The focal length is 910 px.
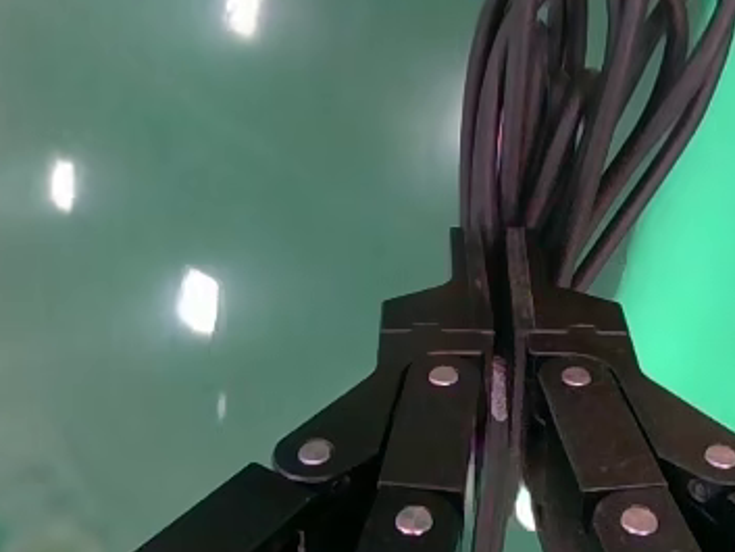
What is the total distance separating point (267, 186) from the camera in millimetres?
714

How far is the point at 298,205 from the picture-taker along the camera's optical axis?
0.69m

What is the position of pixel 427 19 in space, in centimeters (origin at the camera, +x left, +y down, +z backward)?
(-3.9, -16.2, -56.5)

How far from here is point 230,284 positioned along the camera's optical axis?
0.78m

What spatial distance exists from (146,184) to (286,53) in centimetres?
23.9

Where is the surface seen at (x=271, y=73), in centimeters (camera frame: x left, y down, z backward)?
(7.0, -15.2, -68.3)

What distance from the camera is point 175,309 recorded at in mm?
849

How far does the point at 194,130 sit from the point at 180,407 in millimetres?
272

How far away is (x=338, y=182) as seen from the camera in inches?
25.82

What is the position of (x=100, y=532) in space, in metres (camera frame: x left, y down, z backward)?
(0.296, 0.287, -1.055)

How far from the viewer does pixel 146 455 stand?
95.1cm

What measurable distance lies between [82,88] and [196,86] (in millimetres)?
192

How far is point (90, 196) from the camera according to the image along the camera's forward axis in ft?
3.02

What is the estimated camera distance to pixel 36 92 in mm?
963

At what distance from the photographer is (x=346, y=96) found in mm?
632

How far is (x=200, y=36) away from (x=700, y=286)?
17.95 inches

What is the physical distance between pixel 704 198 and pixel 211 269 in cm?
45.7
